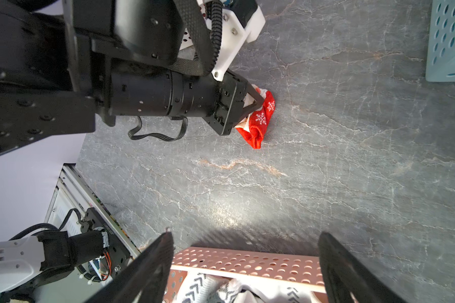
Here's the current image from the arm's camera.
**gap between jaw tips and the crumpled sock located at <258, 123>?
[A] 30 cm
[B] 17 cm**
[B]

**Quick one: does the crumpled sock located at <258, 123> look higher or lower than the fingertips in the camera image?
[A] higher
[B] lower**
[A]

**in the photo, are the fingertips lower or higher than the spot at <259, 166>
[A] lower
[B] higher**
[A]

